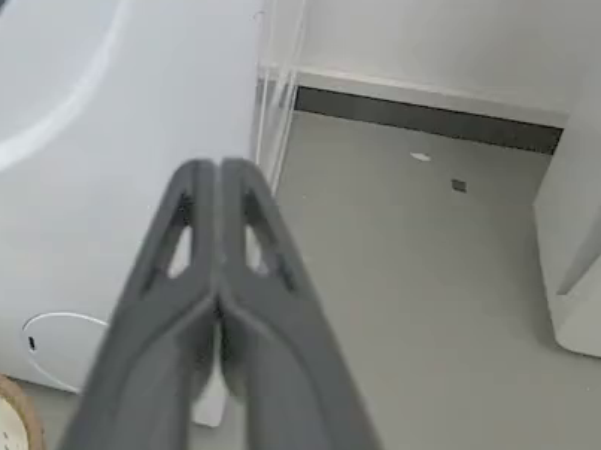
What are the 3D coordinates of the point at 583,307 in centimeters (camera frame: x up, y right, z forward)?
(-7.3, 25.5, 71.9)

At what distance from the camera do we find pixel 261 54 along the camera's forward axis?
15.26 inches

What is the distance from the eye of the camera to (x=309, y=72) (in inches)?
38.95

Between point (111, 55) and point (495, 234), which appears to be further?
point (495, 234)

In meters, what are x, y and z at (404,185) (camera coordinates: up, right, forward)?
(0.051, 0.128, 0.946)

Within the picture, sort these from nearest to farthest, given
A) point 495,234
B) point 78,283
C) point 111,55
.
point 111,55 → point 78,283 → point 495,234

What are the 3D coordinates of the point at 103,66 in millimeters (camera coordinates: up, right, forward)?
(90, -112, 399)

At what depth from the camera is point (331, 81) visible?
0.992 metres

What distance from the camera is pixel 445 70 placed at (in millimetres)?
955

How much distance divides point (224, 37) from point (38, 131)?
0.152 metres

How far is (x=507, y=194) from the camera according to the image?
950 mm

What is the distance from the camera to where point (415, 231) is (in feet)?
2.905

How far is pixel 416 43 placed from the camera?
934mm

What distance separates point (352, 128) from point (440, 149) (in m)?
0.120

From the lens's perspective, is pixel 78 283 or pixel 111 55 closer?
pixel 111 55

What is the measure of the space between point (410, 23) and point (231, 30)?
0.592 m

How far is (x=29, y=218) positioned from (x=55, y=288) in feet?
0.238

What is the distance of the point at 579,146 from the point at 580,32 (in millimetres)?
206

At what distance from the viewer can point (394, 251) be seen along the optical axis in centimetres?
86.0

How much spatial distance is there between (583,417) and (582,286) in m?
0.120

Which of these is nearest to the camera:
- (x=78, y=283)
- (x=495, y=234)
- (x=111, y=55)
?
(x=111, y=55)

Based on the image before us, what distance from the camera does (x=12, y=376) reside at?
0.635 metres
